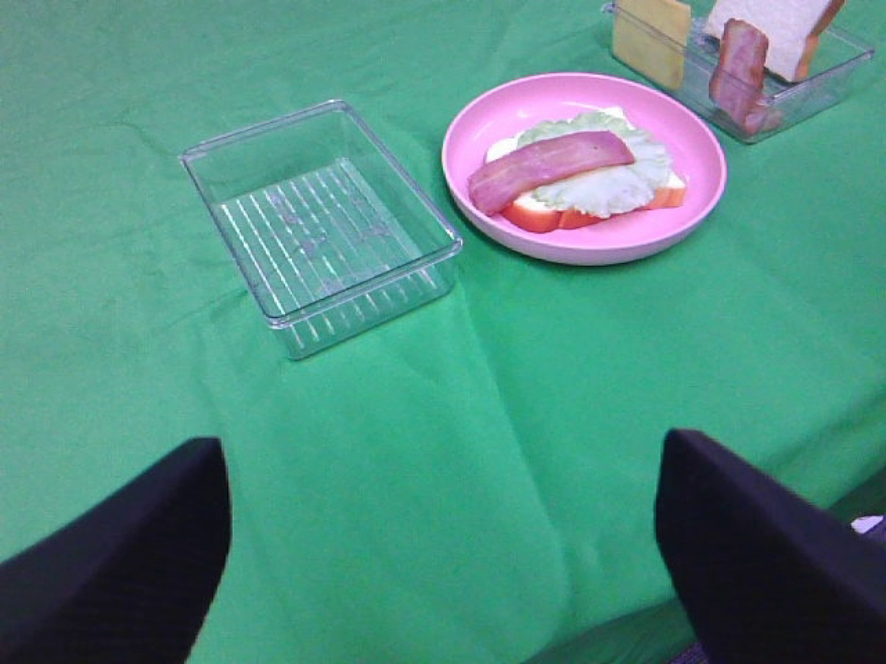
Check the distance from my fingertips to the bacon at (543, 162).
41.7 centimeters
